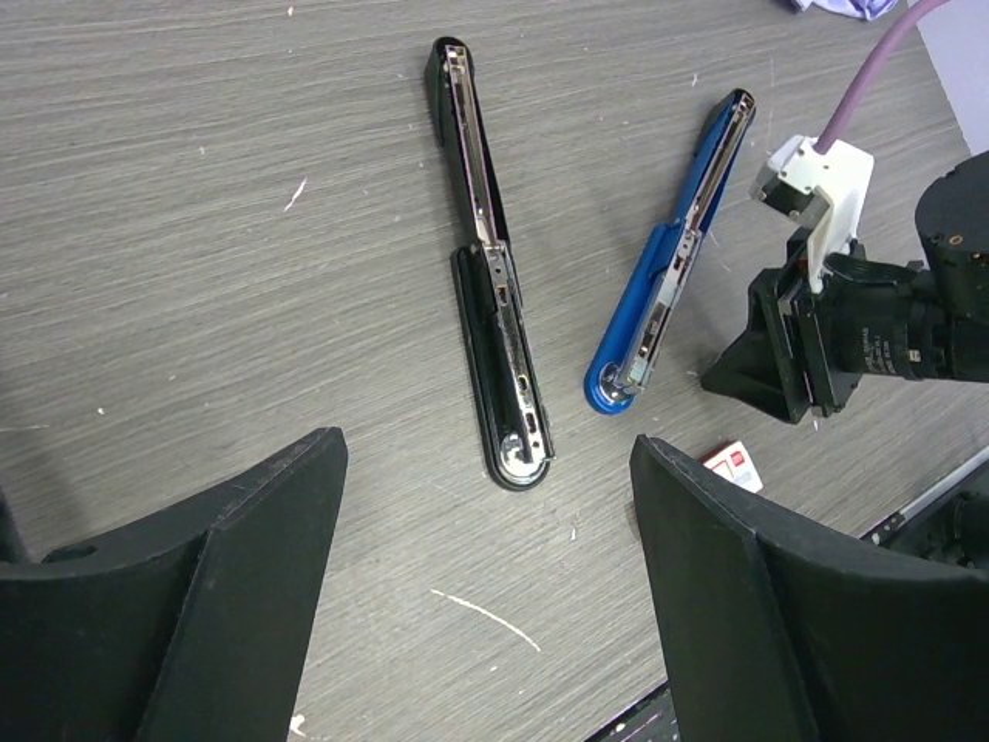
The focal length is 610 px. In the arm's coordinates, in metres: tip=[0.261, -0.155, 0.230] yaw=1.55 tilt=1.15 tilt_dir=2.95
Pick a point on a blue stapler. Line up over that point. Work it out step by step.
Blue stapler: at (623, 364)
Going straight down, the gripper lands at: (354, 483)
Offset right in the picture ≈ 0.165 m
Offset up in the picture ≈ 0.080 m
Picture right, in the arm's axes = (cos(yaw), sin(yaw)) = (cos(1.55), sin(1.55)) = (0.021, 1.000)
Picture up, in the arm's axes = (-sin(yaw), cos(yaw)) = (-1.000, 0.021)
Move = offset right × picture right + offset up × picture up = 0.165 × (0.021, 1.000) + 0.080 × (-1.000, 0.021) = (-0.077, 0.167) m
New position = tip + move = (0.261, -0.155) + (-0.077, 0.167) = (0.184, 0.012) m
Length of the move = √((-0.077)² + 0.167²) = 0.184 m
Lined up to begin with (within 0.02 m)? 0.184 ≥ 0.02, so no
